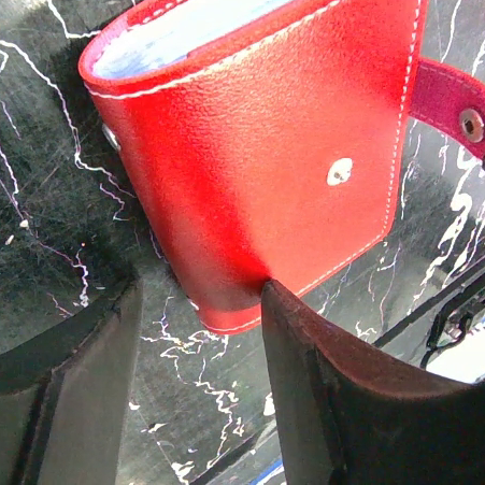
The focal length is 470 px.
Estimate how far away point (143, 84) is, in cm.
8.2
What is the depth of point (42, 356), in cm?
8.4
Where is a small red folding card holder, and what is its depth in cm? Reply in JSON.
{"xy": [259, 79], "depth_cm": 9.0}
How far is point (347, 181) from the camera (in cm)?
13.2
